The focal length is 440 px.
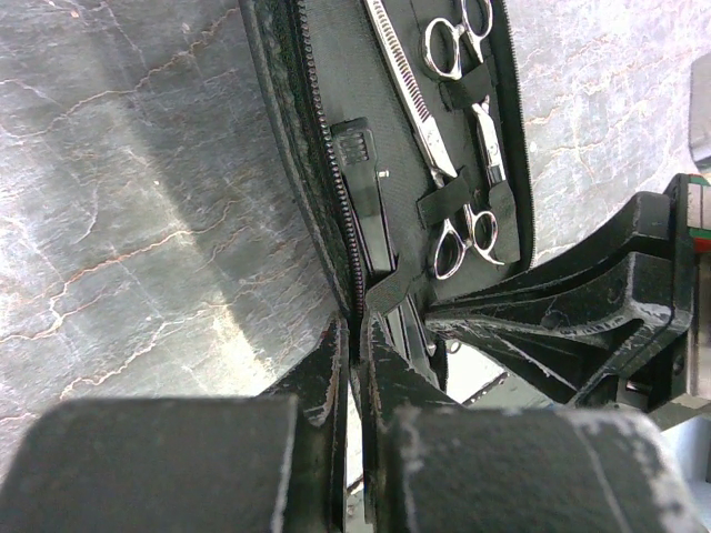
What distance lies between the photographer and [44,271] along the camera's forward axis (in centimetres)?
13.9

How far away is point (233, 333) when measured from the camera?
182 millimetres

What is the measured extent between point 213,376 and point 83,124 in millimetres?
104

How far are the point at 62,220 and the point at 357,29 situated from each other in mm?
140

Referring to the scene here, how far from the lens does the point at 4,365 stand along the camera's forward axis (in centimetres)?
13.7

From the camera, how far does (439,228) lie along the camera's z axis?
236 millimetres

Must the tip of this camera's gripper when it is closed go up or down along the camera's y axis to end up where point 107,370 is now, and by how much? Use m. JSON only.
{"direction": "down", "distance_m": 0.018}

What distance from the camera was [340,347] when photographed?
11.0 cm

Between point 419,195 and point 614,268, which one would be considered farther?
point 419,195

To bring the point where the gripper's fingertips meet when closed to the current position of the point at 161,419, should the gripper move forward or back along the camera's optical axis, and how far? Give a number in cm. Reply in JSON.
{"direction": "back", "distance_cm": 11.6}

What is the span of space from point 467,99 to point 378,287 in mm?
127

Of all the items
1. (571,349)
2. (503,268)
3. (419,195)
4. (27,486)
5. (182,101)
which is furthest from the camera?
(503,268)

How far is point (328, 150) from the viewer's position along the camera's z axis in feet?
0.459

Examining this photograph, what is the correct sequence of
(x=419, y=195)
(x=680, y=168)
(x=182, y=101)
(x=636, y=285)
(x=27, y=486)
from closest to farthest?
1. (x=27, y=486)
2. (x=636, y=285)
3. (x=182, y=101)
4. (x=419, y=195)
5. (x=680, y=168)

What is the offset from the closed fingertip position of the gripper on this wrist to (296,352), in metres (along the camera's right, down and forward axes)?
(-0.029, 0.020, 0.053)

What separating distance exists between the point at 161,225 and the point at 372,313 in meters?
0.083

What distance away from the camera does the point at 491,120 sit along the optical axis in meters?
0.241

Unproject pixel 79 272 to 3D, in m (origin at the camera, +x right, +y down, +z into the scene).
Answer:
(-0.095, 0.001, 0.145)

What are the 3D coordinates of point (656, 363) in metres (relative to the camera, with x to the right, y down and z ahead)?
(0.105, 0.034, 0.154)

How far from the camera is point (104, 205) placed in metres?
0.146

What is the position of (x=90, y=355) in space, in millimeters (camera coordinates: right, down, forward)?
(-95, 31, 151)

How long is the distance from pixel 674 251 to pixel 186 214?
167 mm

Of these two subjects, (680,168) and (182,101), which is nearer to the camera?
(182,101)

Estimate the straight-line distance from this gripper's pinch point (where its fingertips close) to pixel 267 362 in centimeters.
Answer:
6.5

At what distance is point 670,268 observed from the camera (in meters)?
0.133

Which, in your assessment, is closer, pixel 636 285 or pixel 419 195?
pixel 636 285

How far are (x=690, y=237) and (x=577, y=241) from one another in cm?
21.1
